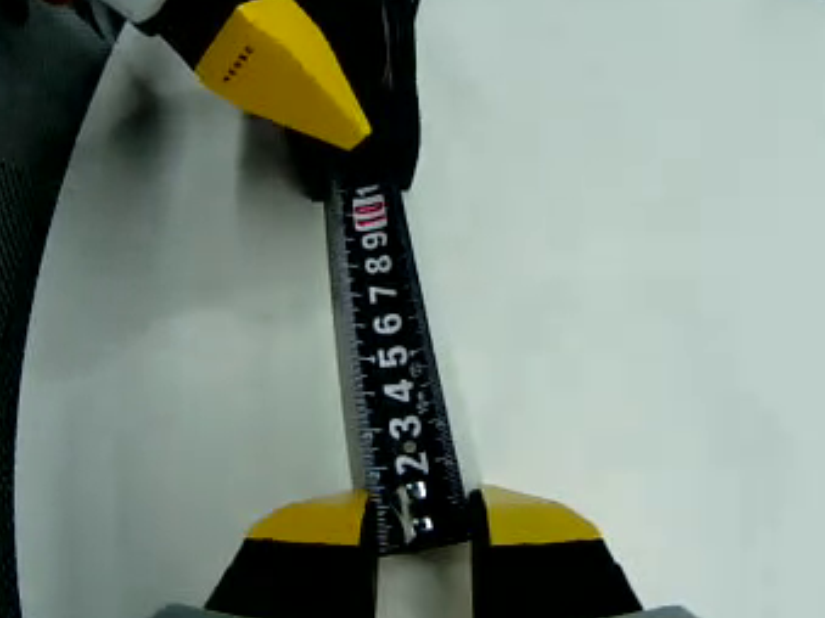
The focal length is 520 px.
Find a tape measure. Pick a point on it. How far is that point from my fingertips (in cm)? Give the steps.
Where the fingertips would meet: at (423, 484), depth ≈ 12.5 cm
Tape measure: at (397, 412), depth ≈ 12.3 cm
Ahead = object depth − fingertip depth = 12.3 − 12.5 = -0.2 cm
Right of the fingertips ≈ -0.7 cm
Down from the fingertips ≈ -2.1 cm
Total distance = √(ahead² + right² + down²) = √((-0.2)² + (-0.7)² + (-2.1)²) = 2.2 cm
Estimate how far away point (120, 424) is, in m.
0.14
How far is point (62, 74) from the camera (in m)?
0.23
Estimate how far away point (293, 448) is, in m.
0.13
